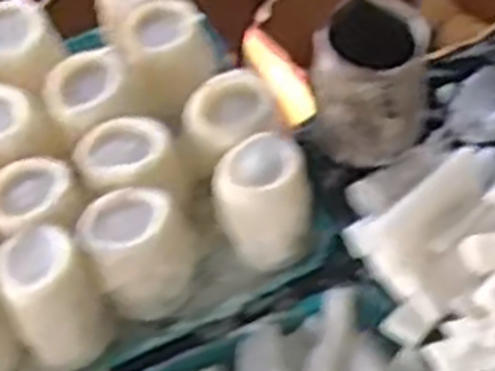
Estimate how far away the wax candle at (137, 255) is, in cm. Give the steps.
Edges: (137, 187), (137, 323)
Actual size ≈ 10.6 cm
Apparent size = 323 - 187 = 136 px
Focal length ≈ 960 px
Depth = focal length · actual size / apparent size = 960 · 10.6 / 136 = 74.8 cm
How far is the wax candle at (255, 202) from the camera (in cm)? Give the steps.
Edges: (261, 133), (261, 273)
Actual size ≈ 11.0 cm
Apparent size = 273 - 133 = 140 px
Depth = focal length · actual size / apparent size = 960 · 11.0 / 140 = 75.4 cm
